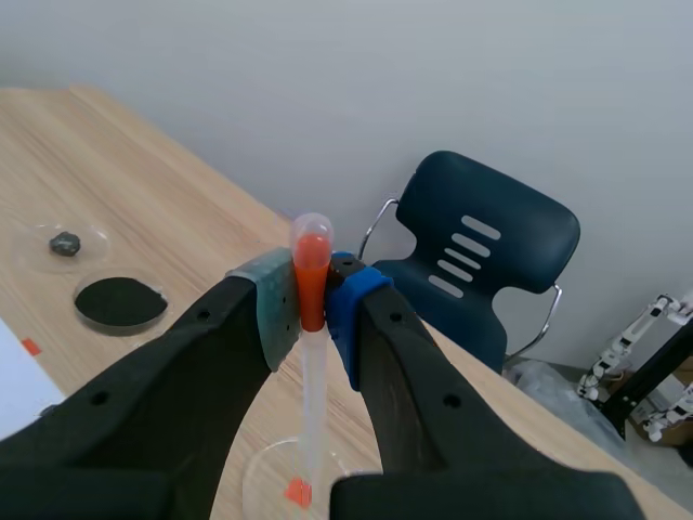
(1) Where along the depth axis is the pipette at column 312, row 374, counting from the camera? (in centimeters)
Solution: Somewhere near 12.6cm.
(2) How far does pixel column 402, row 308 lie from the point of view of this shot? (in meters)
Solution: Looks like 0.089m.
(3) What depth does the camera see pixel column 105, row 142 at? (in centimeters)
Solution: Its depth is about 67.9cm.
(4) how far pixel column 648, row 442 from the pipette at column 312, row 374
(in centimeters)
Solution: Just about 212.0cm.
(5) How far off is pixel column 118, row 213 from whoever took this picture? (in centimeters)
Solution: About 54.7cm from the camera.
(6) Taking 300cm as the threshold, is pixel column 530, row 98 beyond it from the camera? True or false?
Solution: false
